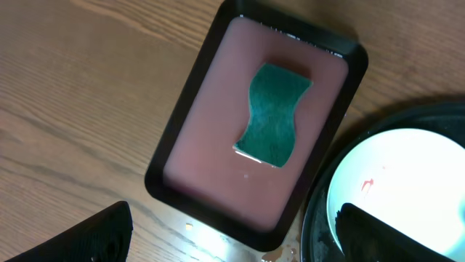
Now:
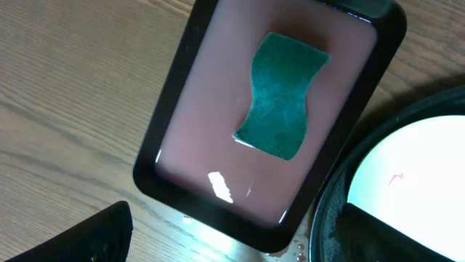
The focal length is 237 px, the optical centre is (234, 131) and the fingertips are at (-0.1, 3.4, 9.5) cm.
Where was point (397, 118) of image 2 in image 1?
[368, 132]
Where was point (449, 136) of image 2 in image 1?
[410, 146]
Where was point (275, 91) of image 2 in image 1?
[269, 109]
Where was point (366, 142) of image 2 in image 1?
[344, 151]
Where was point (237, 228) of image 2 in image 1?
[236, 229]
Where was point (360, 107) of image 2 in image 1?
[337, 122]
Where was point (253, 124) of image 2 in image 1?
[250, 137]
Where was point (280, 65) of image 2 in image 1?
[273, 88]
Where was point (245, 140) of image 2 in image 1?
[244, 149]
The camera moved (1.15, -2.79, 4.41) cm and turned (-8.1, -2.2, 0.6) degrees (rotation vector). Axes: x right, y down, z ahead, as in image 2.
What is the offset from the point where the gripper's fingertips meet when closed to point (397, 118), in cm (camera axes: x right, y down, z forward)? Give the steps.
Match in image 1: (368, 132)
Lens distortion: small
Corrected for the turn = (368, 132) rotated by (8.1, 2.2, -0.6) degrees = (382, 96)
Parallax in y = 96 − 118 = -22 px
Pixels from centre = 96 − 131 = -35 px
Depth = (focal length × move down − pixels from centre × move ahead) / parallax = (237 × (-2.79) − (-35) × 4.41) / (-22) = (-661.23 − (-154.35)) / (-22) = -506.88 / (-22) = 23.0 cm
Right of the camera ≈ 16.0 cm
Down from the camera ≈ -1.3 cm
Offset = (right, down, depth) − fingertips = (16.0, -1.3, 23.0) − (-0.1, 3.4, 9.5) = (16.1, -4.7, 13.5) cm
Between the fingers? no
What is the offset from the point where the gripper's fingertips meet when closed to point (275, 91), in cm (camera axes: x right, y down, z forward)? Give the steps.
Match in image 1: (269, 109)
Lens distortion: small
Corrected for the turn = (269, 109) rotated by (8.1, 2.2, -0.6) degrees = (279, 74)
Parallax in y = 74 − 91 = -17 px
Pixels from centre = 74 − 131 = -57 px
Depth = (focal length × move down − pixels from centre × move ahead) / parallax = (237 × (-2.79) − (-57) × 4.41) / (-17) = (-661.23 − (-251.37)) / (-17) = -409.86 / (-17) = 24.1 cm
Right of the camera = (x − centre x) × depth / focal length = (275 − 234) × 24.1 / 237 = 4.2 cm
Down from the camera = (y − centre y) × depth / focal length = (91 − 131) × 24.1 / 237 = -4.1 cm
Offset = (right, down, depth) − fingertips = (4.2, -4.1, 24.1) − (-0.1, 3.4, 9.5) = (4.3, -7.5, 14.6) cm
Between the fingers? no
